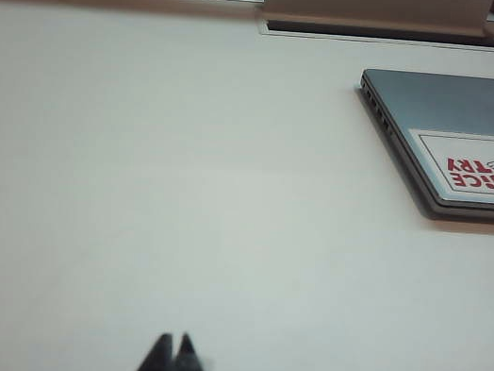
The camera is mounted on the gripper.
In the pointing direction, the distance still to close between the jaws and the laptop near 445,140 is 28 cm.
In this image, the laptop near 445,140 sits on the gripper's right.
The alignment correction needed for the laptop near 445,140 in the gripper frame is 20 cm right and 7 cm down.
